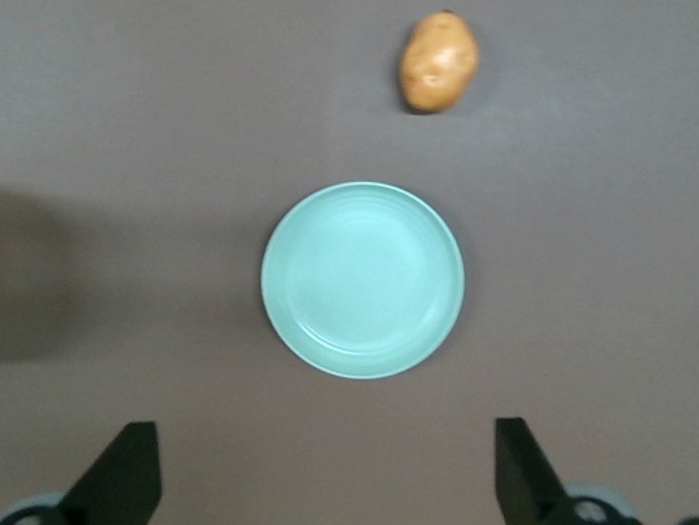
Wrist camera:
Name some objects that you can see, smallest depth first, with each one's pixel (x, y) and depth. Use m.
1. brown potato: [438, 61]; 0.514 m
2. turquoise plate: [359, 279]; 0.579 m

